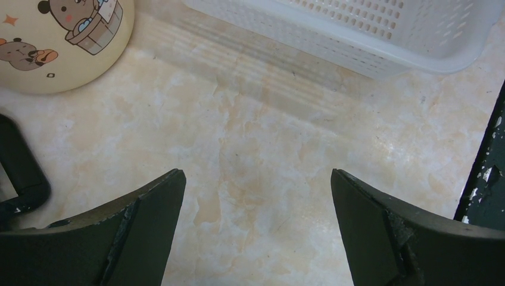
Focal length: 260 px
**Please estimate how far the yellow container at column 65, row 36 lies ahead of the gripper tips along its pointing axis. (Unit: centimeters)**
14.8

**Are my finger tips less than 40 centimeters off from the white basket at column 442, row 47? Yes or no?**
Yes

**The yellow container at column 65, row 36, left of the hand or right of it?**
left

